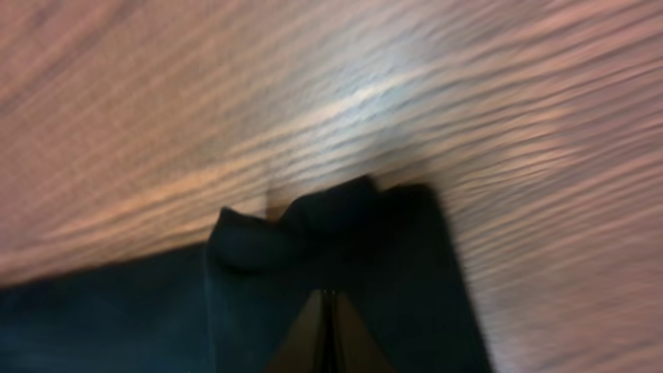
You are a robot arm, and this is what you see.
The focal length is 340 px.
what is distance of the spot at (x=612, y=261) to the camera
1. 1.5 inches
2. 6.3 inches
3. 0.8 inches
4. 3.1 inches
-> 2
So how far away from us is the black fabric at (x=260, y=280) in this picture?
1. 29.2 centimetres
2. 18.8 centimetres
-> 2
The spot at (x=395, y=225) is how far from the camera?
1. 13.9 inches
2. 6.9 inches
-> 2
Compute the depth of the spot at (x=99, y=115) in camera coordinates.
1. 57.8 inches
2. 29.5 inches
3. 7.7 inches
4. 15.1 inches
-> 3
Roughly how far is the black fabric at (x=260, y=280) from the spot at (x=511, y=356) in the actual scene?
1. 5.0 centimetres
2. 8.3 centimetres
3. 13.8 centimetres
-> 3
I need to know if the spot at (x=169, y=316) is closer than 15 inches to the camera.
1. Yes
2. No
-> 1
